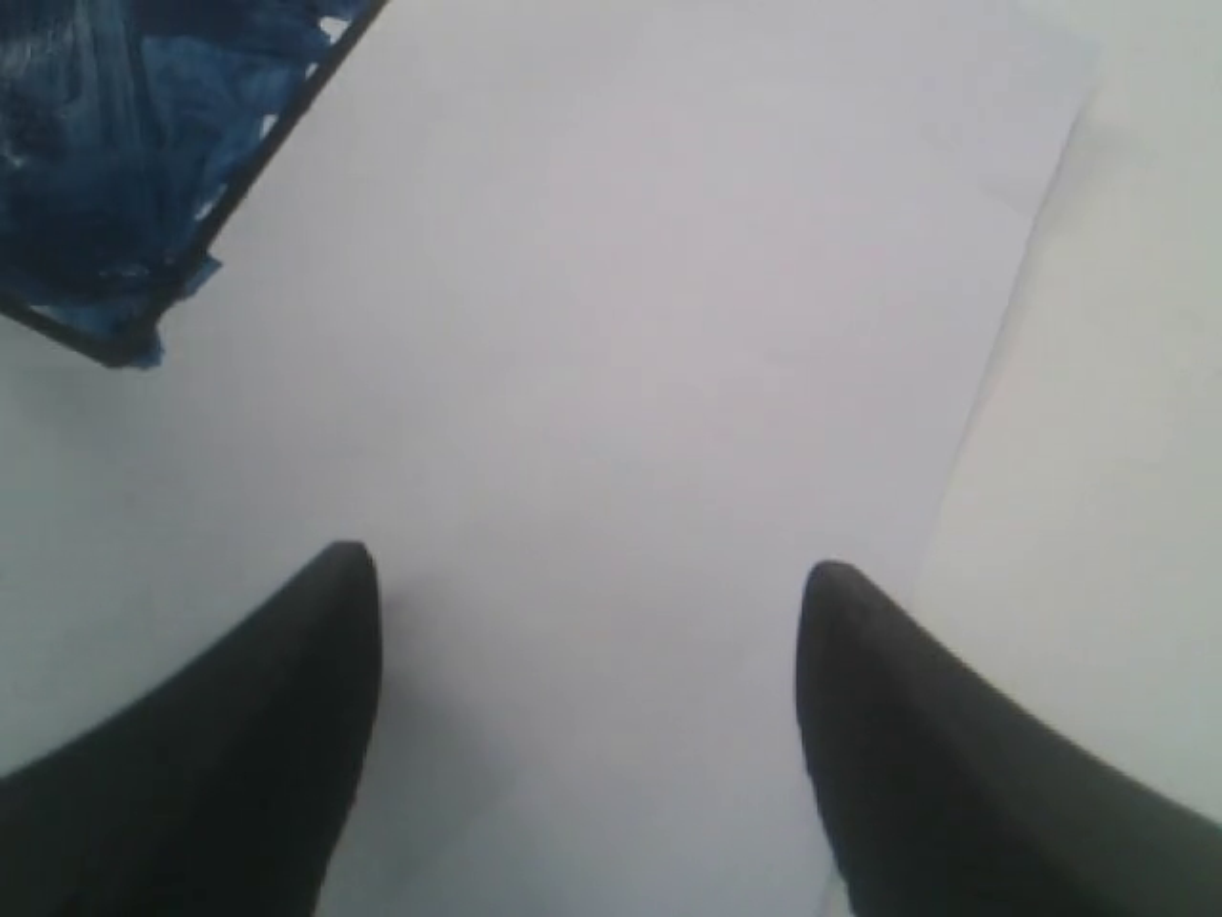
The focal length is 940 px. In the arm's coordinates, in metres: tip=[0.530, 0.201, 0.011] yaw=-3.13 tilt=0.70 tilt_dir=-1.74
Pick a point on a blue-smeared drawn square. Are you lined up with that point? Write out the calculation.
Blue-smeared drawn square: at (115, 172)
Spot straight below the gripper: (591, 670)
Gap right in the image ≈ -0.072 m
Gap up in the image ≈ 0.071 m
Image right, in the arm's axes = (cos(yaw), sin(yaw)) = (cos(-3.13), sin(-3.13)) = (-1.000, -0.012)
Image up, in the arm's axes = (-sin(yaw), cos(yaw)) = (0.012, -1.000)
Move = gap right * image right + gap up * image up = -0.072 * (-1.000, -0.012) + 0.071 * (0.012, -1.000) = (0.073, -0.070) m
Target = tip + move = (0.530, 0.201) + (0.073, -0.070) = (0.603, 0.131) m
Distance to move = sqrt(0.073^2 + (-0.070)^2) = 0.101 m
Lined up (within 0.02 m)? 0.101 >= 0.02, so no
